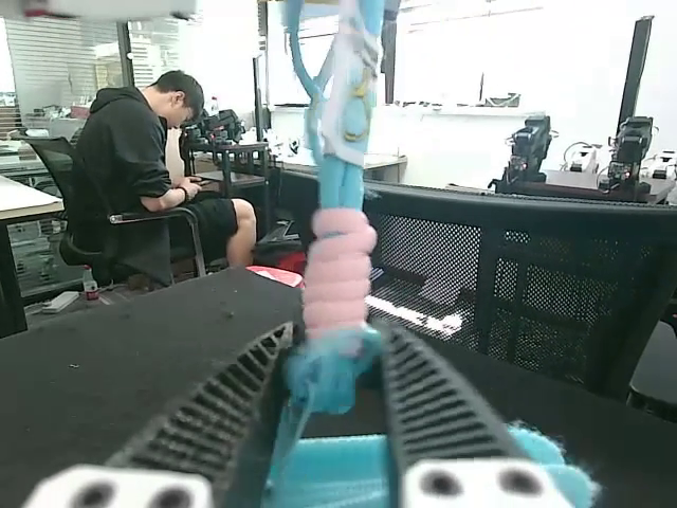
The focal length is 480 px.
How far does point <468, 225> lie from the point of view of this shot? I need it in centimetres. about 51.6 cm
How far does point <533, 132> lie from the point of view of this shot? I need it in centimetres. about 116.7 cm
How far does point <640, 493> lie from the point of view of this shot? I need it in centimetres. about 35.2 cm
